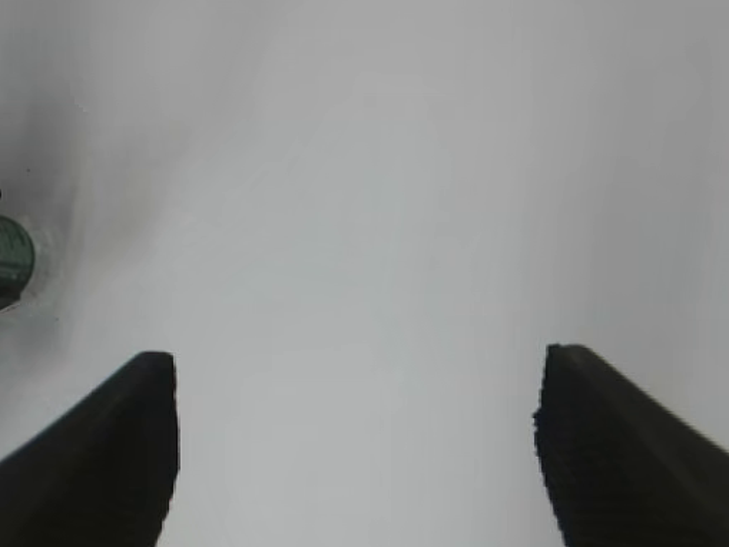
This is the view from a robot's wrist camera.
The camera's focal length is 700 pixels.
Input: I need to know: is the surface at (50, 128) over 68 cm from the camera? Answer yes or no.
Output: No.
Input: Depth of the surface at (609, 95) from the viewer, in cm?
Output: 38 cm.
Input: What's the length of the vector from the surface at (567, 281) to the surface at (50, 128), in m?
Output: 0.32 m.
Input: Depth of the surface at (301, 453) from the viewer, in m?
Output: 0.40 m.
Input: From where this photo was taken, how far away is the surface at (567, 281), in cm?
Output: 38 cm.
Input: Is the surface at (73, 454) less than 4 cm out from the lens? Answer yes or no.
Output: No.
